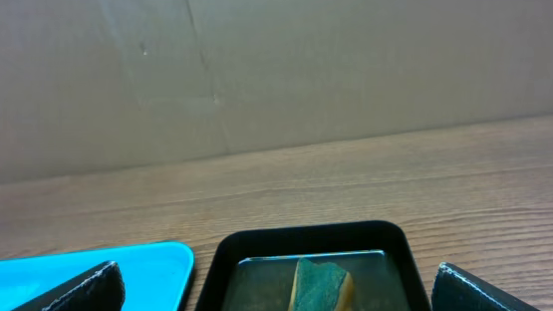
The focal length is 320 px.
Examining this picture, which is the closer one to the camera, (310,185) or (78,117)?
(310,185)

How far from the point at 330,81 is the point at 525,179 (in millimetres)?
323

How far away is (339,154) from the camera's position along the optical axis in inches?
22.70

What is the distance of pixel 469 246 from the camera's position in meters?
0.328

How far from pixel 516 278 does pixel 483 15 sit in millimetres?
416

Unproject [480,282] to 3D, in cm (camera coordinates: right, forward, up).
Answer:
(5.0, 7.7, -3.1)

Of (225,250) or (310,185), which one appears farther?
(310,185)

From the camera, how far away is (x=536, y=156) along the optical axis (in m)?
0.454

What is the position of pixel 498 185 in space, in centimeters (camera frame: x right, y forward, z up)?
(28.5, 41.0, -3.9)

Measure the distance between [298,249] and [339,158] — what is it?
245mm

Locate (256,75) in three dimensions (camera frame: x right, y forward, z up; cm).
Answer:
(-3.5, 58.2, 14.3)

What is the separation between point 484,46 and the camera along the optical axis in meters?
0.530

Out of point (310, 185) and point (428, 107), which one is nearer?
point (310, 185)

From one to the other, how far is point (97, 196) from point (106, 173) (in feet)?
0.349

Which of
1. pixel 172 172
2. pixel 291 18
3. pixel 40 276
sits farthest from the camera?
pixel 172 172

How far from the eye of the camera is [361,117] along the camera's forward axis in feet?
1.978

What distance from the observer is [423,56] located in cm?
54.5

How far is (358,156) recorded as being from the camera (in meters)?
0.552

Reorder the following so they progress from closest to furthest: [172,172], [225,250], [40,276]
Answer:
[225,250] < [40,276] < [172,172]

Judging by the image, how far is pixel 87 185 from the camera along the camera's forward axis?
2.133ft

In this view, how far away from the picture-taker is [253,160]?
2.021 feet

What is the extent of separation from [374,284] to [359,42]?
1.298 ft

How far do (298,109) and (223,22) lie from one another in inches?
7.80
